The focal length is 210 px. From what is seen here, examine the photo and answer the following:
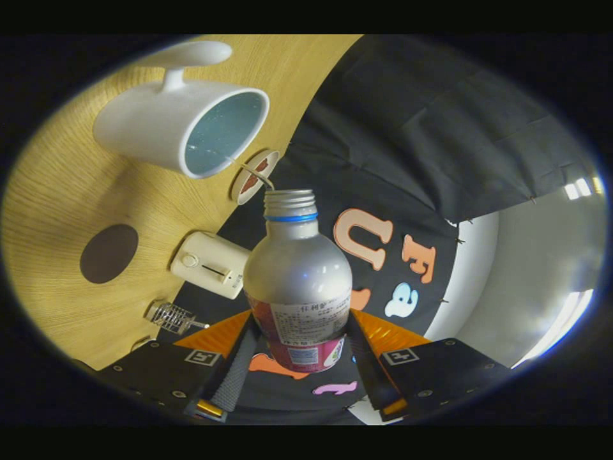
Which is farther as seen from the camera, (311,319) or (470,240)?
(470,240)

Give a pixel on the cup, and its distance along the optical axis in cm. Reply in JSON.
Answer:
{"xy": [182, 124], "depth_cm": 5.4}

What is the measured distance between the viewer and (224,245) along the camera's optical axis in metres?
0.43

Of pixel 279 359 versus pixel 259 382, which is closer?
pixel 279 359

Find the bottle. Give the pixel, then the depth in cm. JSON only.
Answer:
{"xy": [297, 281], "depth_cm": 9.6}

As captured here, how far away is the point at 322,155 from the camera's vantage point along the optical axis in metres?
0.87

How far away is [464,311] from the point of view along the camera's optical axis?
1413mm

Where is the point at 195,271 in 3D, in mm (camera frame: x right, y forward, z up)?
(-238, 394, -99)

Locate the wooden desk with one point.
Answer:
(68,191)

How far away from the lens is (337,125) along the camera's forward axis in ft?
2.43

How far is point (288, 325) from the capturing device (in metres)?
0.10

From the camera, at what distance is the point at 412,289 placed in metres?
0.90

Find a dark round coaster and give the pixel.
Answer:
(108, 252)

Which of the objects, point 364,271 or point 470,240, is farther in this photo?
point 470,240

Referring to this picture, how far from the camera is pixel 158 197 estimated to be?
0.22 meters

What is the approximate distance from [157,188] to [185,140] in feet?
0.67

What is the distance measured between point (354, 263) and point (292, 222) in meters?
0.79

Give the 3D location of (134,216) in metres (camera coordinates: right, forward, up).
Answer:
(-0.202, 0.185, 0.022)

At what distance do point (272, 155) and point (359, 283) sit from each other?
25.78 inches

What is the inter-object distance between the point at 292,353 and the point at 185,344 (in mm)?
67

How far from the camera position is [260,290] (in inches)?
3.96
